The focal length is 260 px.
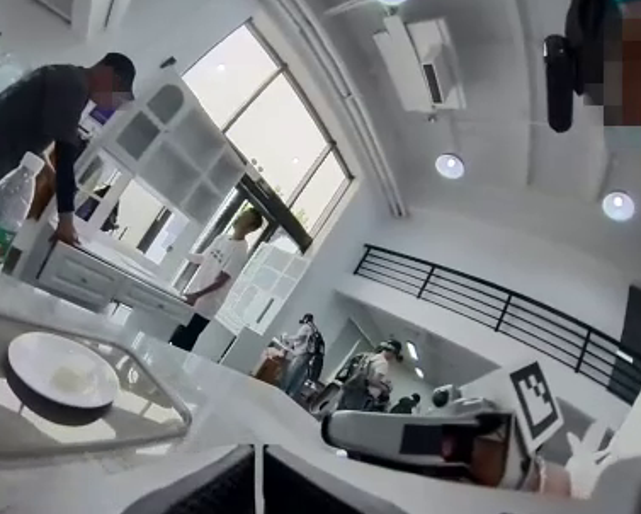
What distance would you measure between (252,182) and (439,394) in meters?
4.011

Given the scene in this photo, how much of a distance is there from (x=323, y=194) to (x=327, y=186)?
0.196m

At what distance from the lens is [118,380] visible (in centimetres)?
28.0

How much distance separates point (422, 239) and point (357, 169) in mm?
1995

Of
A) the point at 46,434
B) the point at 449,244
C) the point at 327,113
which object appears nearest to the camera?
the point at 46,434

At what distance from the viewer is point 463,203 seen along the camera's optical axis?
5.672m

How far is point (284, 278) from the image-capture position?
3.337 meters

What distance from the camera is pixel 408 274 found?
5.367m

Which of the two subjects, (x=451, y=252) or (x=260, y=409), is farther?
(x=451, y=252)

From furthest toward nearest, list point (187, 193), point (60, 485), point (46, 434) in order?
point (187, 193) → point (46, 434) → point (60, 485)

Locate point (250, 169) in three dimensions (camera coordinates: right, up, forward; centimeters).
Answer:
(-98.9, 134.3, 376.8)

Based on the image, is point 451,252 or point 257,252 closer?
point 257,252

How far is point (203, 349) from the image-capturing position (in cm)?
270.8

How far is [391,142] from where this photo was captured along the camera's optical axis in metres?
5.478

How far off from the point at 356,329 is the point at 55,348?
7.005 m

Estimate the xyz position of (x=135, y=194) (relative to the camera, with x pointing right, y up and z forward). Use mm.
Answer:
(-2071, 827, 2506)

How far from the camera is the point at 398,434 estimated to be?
146mm

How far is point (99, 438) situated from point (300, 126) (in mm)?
5082

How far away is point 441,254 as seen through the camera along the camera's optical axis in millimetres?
5304

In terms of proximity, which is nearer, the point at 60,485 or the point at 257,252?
the point at 60,485

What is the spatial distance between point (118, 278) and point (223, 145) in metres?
1.268

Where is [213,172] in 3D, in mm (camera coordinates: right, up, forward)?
(-772, 665, 1831)

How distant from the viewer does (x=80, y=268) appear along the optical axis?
0.850 meters
